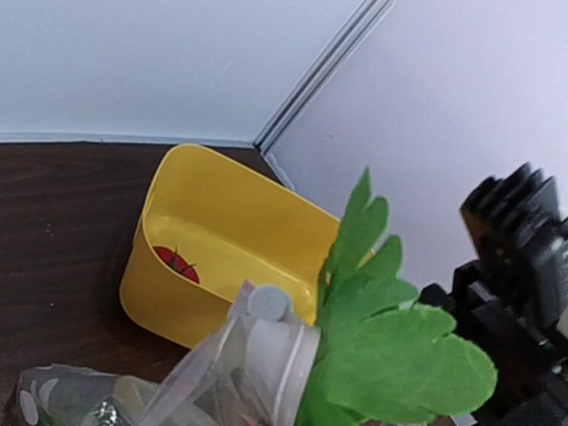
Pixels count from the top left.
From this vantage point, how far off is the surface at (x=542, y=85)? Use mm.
Approx. 543 mm
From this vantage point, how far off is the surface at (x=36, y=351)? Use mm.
Approx. 306 mm
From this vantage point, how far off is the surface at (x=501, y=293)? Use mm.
Approx. 169 mm
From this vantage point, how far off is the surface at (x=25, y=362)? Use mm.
Approx. 293 mm
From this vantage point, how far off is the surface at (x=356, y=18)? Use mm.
Approx. 709 mm
